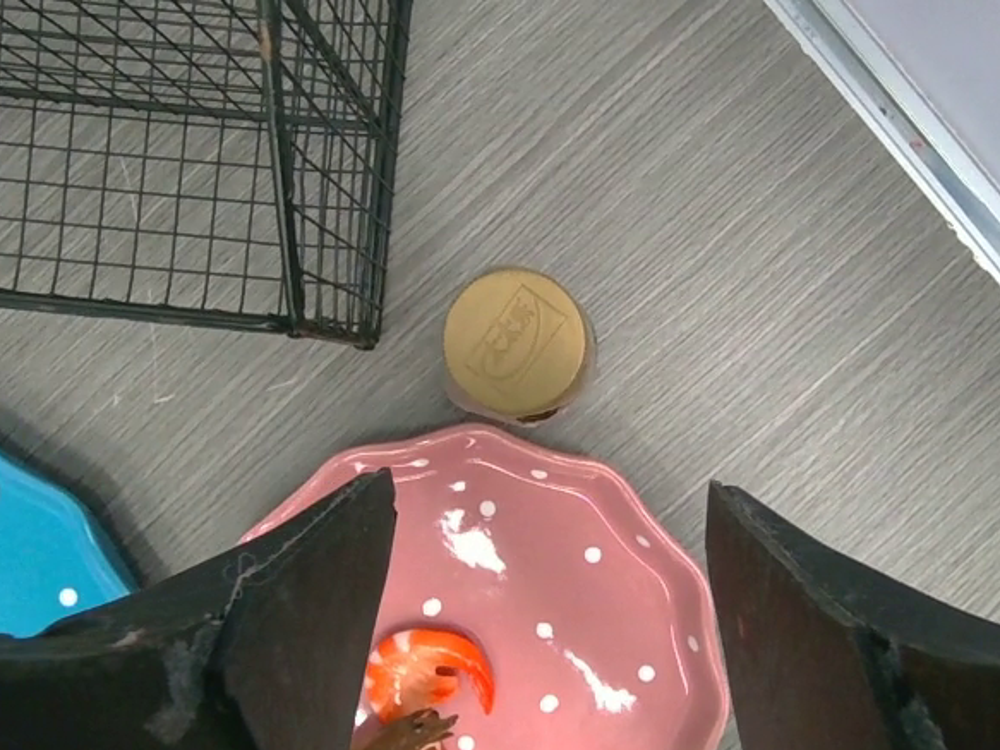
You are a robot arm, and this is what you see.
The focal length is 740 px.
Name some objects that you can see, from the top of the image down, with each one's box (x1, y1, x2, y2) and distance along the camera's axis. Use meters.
- jar with gold lid: [443, 268, 597, 426], 0.289 m
- orange toy shrimp: [365, 628, 496, 723], 0.279 m

